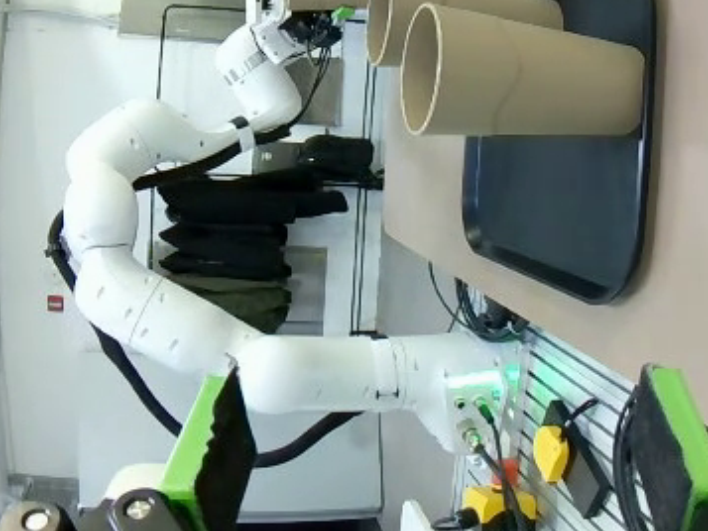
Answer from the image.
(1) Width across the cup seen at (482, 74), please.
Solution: About 7.1 cm.
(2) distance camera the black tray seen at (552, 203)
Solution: 61.6 cm.
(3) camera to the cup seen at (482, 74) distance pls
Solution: Depth: 43.2 cm.
